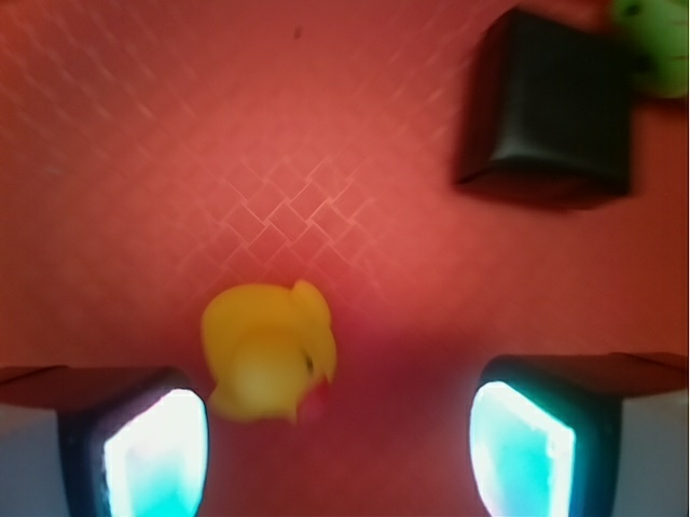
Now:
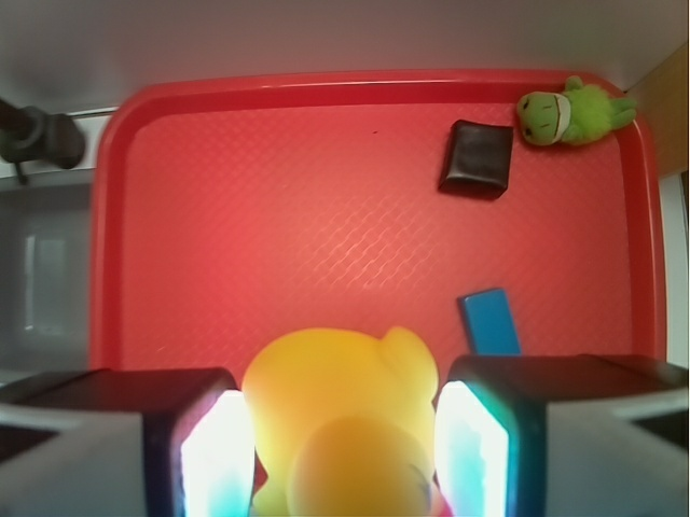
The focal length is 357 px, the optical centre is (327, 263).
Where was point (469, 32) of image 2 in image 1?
out of view
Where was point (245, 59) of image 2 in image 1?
out of view
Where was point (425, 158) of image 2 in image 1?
[421, 106]
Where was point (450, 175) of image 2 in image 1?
[503, 150]
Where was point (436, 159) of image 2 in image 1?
[446, 110]
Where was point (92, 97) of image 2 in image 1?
out of view
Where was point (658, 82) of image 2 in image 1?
out of view
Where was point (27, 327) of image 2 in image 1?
out of view
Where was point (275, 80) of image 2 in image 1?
out of view
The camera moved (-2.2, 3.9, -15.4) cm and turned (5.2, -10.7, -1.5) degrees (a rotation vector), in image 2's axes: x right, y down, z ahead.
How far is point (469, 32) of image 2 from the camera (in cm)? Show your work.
Match in image 1: out of view, so can't triangulate
Depth by eye ≈ 20.8 cm
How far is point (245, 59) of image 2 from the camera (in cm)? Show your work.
Match in image 1: out of view, so can't triangulate
Depth by eye ≈ 23.4 cm
